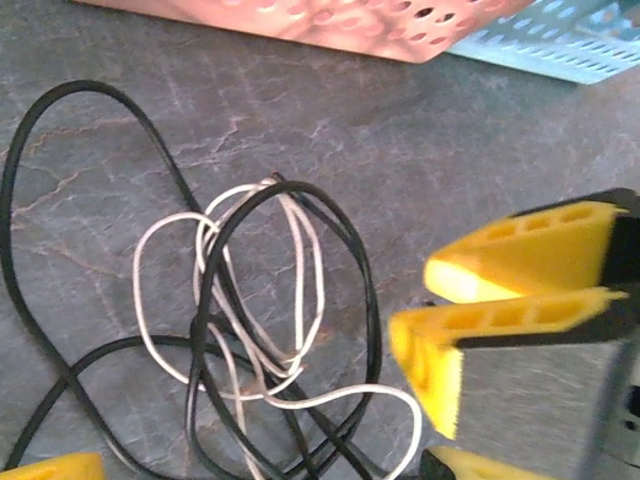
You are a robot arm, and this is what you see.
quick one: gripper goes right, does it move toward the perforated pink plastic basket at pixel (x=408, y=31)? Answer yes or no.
yes

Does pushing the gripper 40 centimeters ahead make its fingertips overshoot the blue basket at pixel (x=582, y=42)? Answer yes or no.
yes

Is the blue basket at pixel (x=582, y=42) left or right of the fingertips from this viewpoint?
right

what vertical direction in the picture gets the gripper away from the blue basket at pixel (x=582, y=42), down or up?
down

